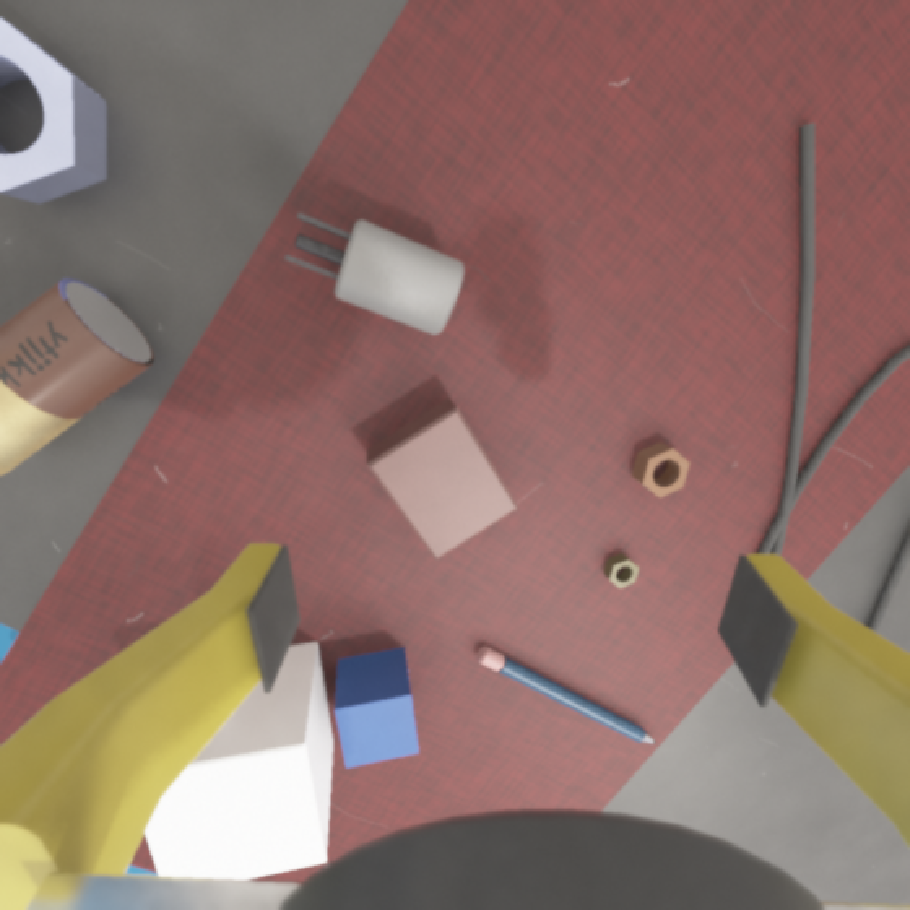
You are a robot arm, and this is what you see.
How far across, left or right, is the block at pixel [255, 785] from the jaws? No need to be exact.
Left by 8 cm.
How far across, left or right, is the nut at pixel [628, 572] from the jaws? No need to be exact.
Right by 6 cm.
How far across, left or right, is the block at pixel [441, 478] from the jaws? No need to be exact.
Left by 2 cm.
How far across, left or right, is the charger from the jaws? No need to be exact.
Left by 3 cm.
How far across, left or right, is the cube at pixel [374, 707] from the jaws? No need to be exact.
Left by 5 cm.
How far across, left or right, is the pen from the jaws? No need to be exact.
Right by 4 cm.
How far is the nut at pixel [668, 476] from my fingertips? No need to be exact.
13 cm.
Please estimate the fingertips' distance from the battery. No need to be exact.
14 cm.
